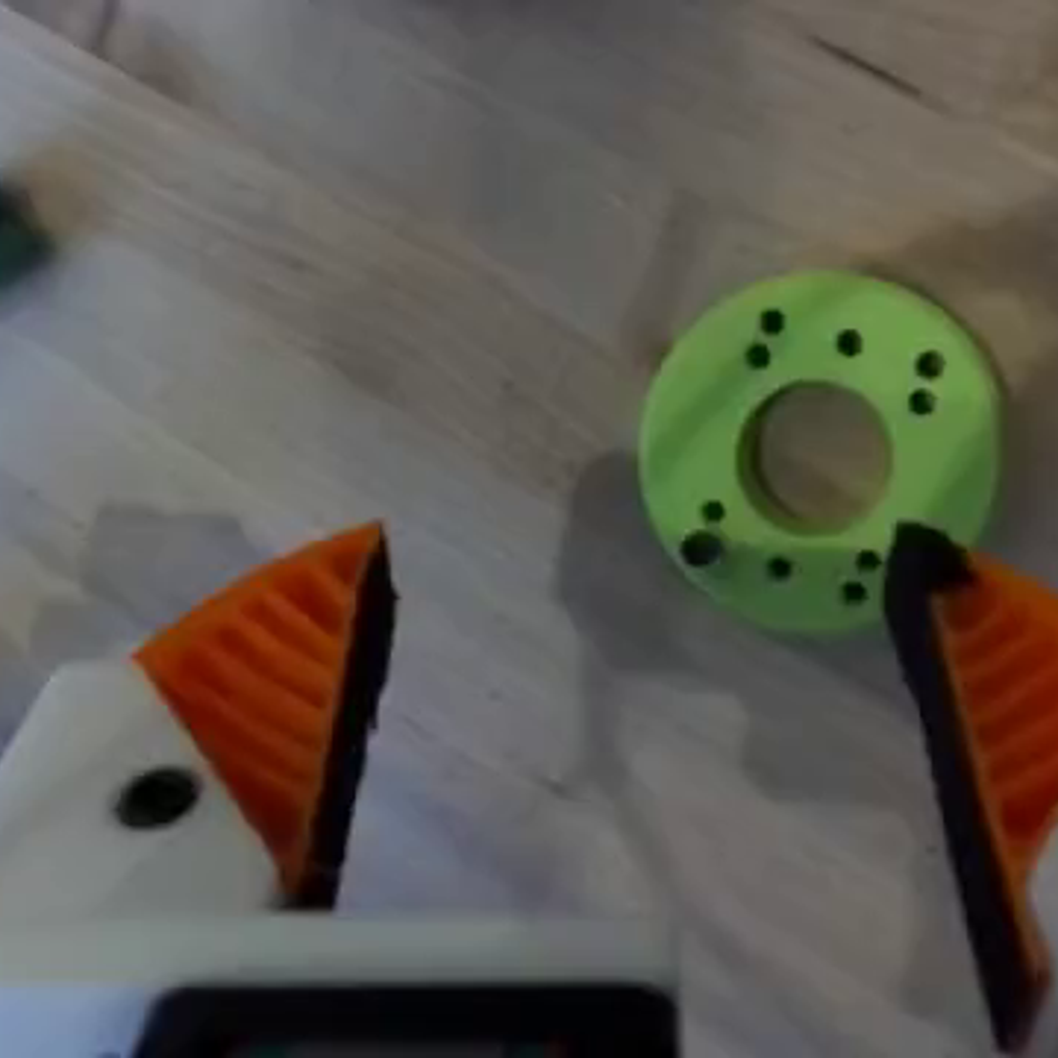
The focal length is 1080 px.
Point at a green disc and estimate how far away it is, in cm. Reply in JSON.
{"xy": [833, 327], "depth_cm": 25.1}
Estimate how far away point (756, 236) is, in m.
0.272
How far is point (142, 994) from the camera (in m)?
0.109
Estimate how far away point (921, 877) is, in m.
0.289
